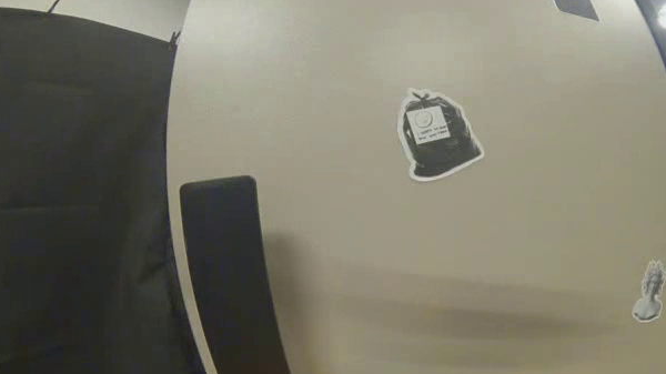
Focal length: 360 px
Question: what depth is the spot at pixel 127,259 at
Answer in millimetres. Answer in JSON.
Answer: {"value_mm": 864}

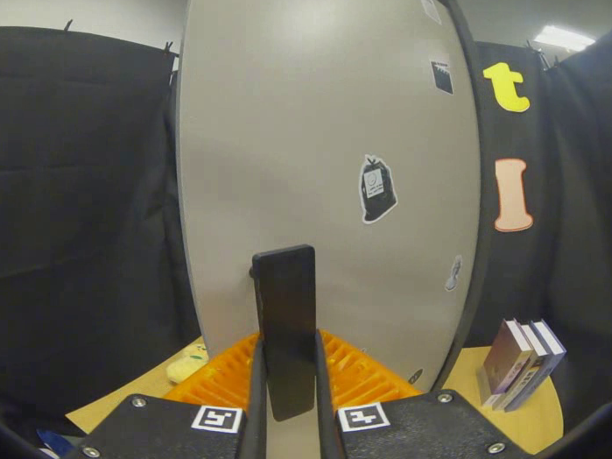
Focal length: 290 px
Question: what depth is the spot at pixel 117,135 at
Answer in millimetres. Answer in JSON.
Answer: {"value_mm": 962}

